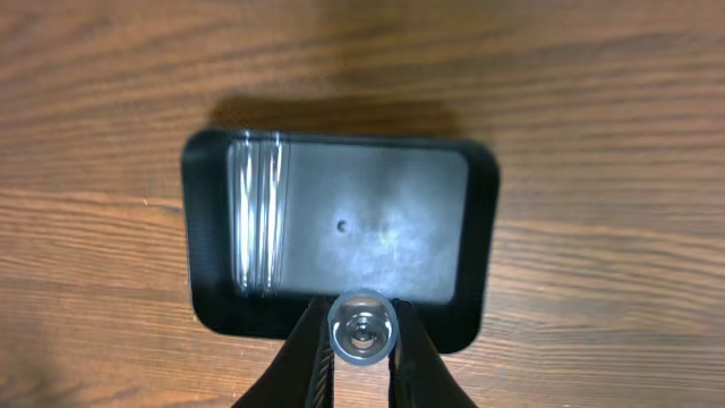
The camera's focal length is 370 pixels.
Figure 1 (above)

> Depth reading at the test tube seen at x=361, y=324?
about 0.085 m
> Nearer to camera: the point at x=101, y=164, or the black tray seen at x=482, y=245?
the black tray seen at x=482, y=245
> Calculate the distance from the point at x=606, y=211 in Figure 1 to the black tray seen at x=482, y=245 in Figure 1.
about 0.091 m
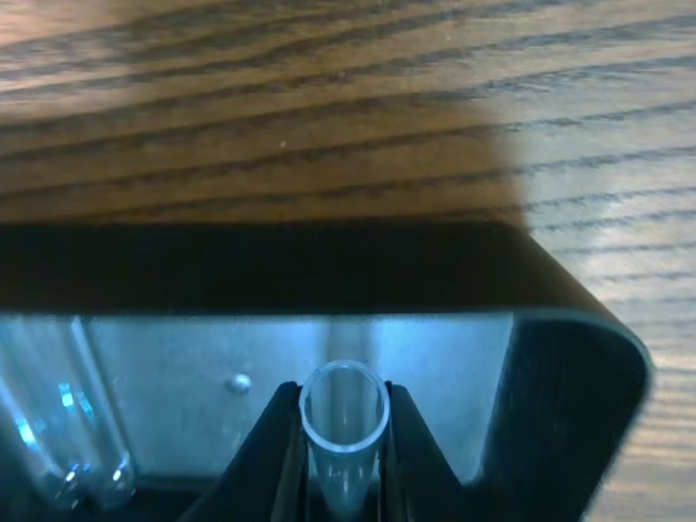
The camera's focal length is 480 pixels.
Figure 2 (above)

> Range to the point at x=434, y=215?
about 0.116 m
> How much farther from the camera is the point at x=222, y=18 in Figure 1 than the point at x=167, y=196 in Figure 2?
0.124 m
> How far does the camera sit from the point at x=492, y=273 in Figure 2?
about 0.088 m
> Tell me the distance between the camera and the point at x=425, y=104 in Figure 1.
about 0.237 m
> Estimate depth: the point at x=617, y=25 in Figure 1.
about 0.219 m
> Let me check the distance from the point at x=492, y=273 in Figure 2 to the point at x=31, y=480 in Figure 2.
about 0.178 m
